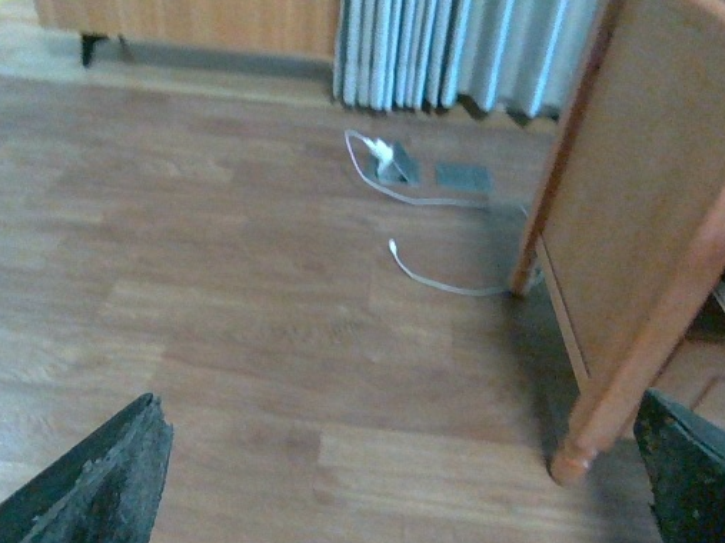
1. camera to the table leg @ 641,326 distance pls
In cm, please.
approximately 51.8 centimetres
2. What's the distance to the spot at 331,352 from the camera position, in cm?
approximately 84.7 centimetres
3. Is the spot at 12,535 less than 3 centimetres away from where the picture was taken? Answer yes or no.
no
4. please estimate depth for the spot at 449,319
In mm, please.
approximately 934 millimetres
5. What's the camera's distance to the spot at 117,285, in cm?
approximately 91.8 centimetres
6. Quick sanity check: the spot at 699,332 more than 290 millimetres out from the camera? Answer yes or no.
yes
